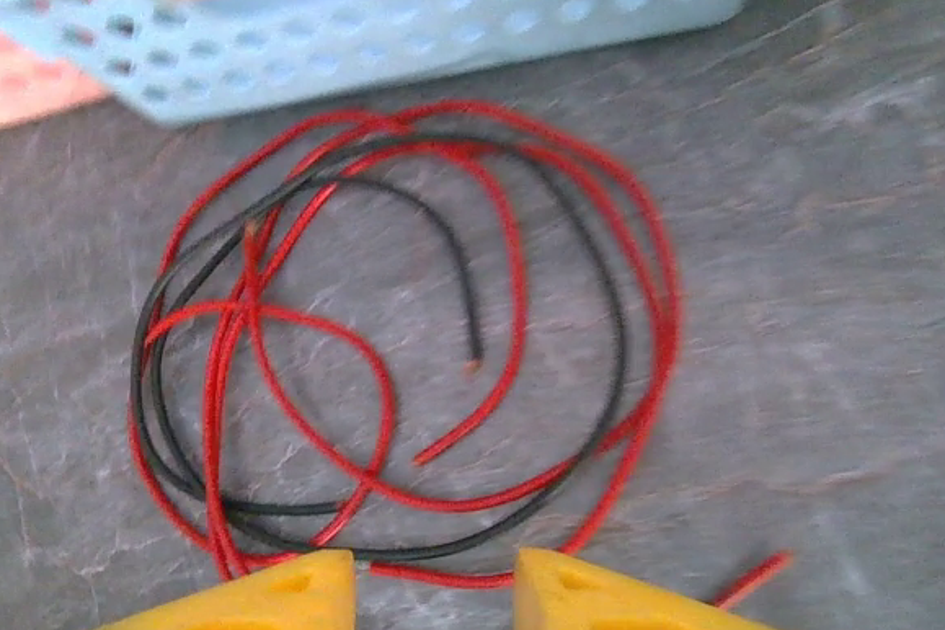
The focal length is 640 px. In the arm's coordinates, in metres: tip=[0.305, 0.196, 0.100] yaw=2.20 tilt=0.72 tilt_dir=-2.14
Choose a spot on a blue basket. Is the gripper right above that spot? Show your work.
Blue basket: pixel (395, 35)
Going straight down, the gripper lands at: (530, 532)
Gap right in the image ≈ -0.028 m
Gap up in the image ≈ 0.133 m
Image right, in the arm's axes = (cos(yaw), sin(yaw)) = (cos(2.20), sin(2.20)) = (-0.589, 0.808)
Image up, in the arm's axes = (-sin(yaw), cos(yaw)) = (-0.808, -0.589)
Move = gap right × image right + gap up × image up = -0.028 × (-0.589, 0.808) + 0.133 × (-0.808, -0.589) = (-0.091, -0.101) m
Target = tip + move = (0.305, 0.196) + (-0.091, -0.101) = (0.214, 0.095) m
Length of the move = √((-0.091)² + (-0.101)²) = 0.136 m
Lined up (within 0.02 m)? 0.136 ≥ 0.02, so no
